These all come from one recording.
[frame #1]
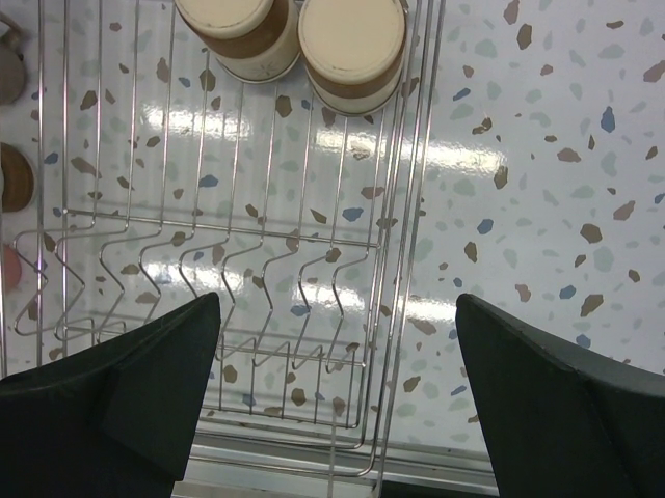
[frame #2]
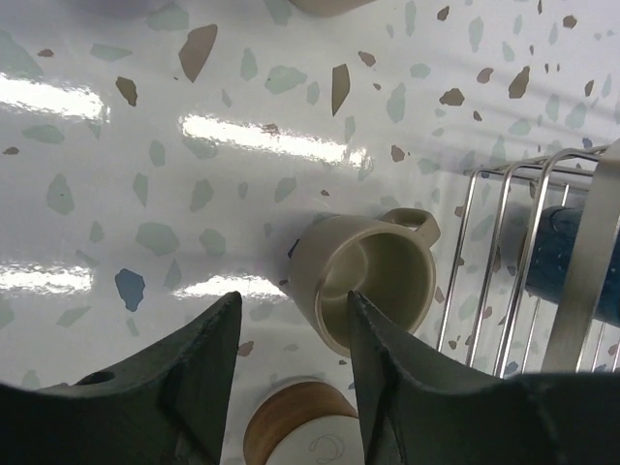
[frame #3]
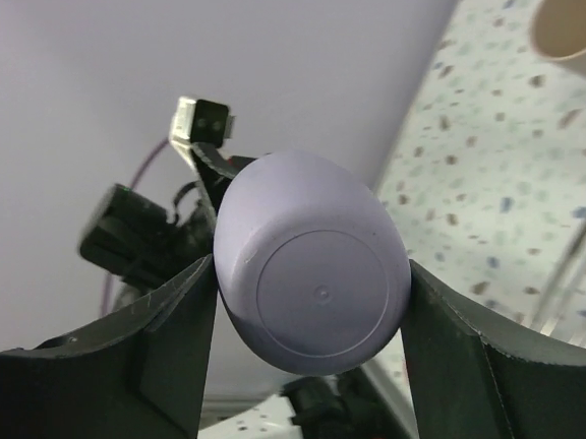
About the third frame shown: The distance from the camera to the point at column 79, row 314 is 0.687 meters.
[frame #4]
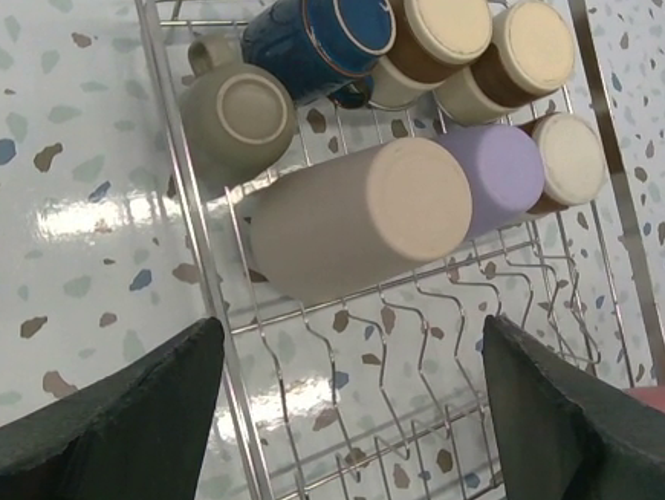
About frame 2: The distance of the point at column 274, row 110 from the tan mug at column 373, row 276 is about 0.104 meters.
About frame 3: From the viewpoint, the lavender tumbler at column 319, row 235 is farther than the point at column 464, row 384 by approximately 0.031 meters.
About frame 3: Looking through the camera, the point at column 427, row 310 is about 0.104 meters away.
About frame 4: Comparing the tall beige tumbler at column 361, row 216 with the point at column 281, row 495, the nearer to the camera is the tall beige tumbler at column 361, row 216.
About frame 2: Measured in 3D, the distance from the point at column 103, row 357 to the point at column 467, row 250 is 0.232 meters.
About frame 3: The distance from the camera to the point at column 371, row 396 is 0.602 meters.
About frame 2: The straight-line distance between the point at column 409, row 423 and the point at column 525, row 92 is 0.267 meters.
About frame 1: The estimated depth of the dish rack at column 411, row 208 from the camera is 0.369 meters.
